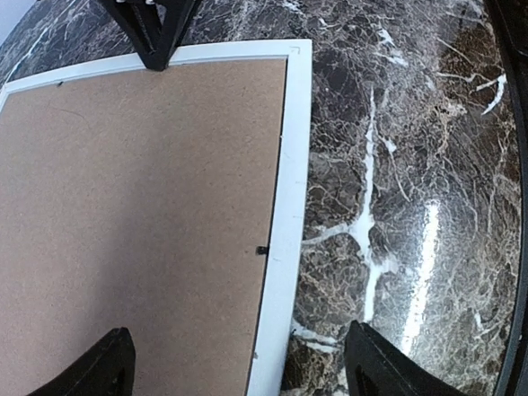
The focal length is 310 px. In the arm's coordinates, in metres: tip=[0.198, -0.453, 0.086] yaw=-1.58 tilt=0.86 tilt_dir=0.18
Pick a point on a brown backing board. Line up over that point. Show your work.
Brown backing board: at (119, 211)
Spot straight below the gripper: (267, 331)
Offset right in the image ~ -0.097 m
Offset up in the image ~ 0.076 m
Image right, in the arm's axes = (cos(yaw), sin(yaw)) = (cos(-1.58), sin(-1.58)) = (-0.009, -1.000)
Image up, in the arm's axes = (-sin(yaw), cos(yaw)) = (1.000, -0.009)
Move = offset right * image right + offset up * image up = -0.097 * (-0.009, -1.000) + 0.076 * (1.000, -0.009) = (0.077, 0.096) m
New position = tip + move = (0.198, -0.453) + (0.077, 0.096) = (0.275, -0.357) m
Distance to move = sqrt(0.077**2 + 0.096**2) = 0.123 m
Lined up before the move (within 0.02 m)? 0.123 >= 0.02, so no
